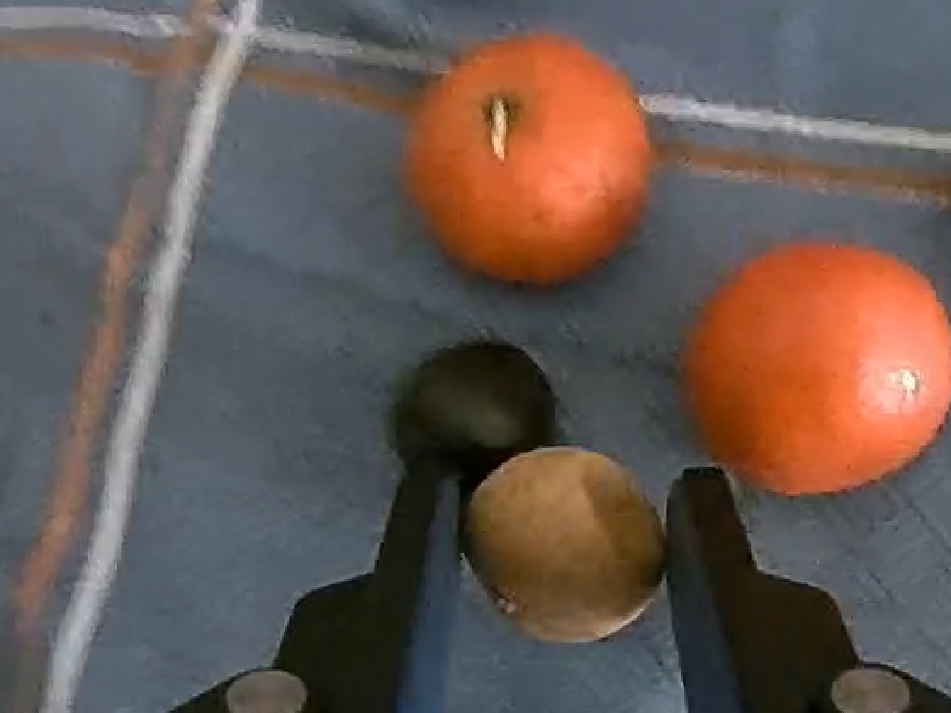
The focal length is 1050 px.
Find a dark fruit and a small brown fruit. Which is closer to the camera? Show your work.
Dark fruit: pixel (476, 404), depth ≈ 14.7 cm
Small brown fruit: pixel (566, 545), depth ≈ 12.5 cm
Compare the depths: 12.5 < 14.7
Closer to the camera: small brown fruit
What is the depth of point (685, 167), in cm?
17.5
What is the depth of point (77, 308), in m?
0.18
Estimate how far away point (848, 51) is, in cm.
17.9
